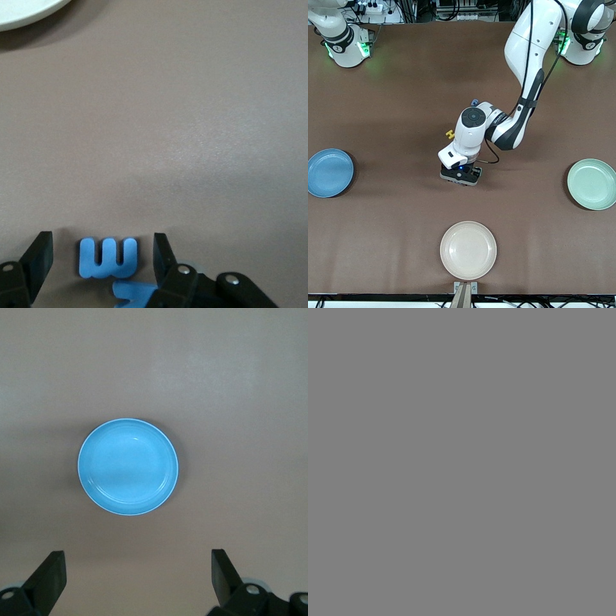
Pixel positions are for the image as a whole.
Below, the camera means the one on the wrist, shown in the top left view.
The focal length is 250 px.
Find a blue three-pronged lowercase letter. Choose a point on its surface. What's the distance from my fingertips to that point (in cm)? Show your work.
Where the fingertips would meet: pixel (102, 251), depth: about 16.4 cm
Blue three-pronged lowercase letter: pixel (108, 259), depth: about 15.8 cm
Ahead = object depth - fingertip depth = 15.8 - 16.4 = -0.6 cm
Right of the fingertips: about 0.4 cm
Down from the fingertips: about 0.3 cm
Straight-line distance = sqrt(ahead^2 + right^2 + down^2) = sqrt((-0.6)^2 + 0.4^2 + 0.3^2) = 0.8 cm
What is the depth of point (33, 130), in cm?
17.5
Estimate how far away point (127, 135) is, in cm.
18.0
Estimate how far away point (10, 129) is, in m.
0.174
